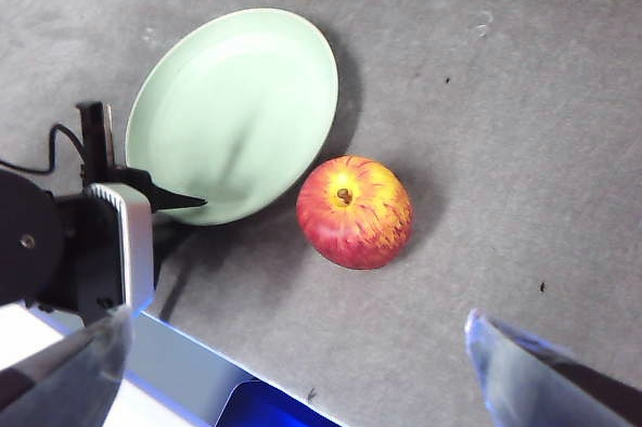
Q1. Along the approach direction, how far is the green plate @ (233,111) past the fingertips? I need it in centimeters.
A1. approximately 33.3 centimetres

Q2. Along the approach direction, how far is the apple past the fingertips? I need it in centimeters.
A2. approximately 16.6 centimetres

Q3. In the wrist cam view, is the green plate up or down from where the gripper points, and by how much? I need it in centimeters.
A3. up by 1.3 centimetres

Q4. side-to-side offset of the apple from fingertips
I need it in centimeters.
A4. right by 3.1 centimetres

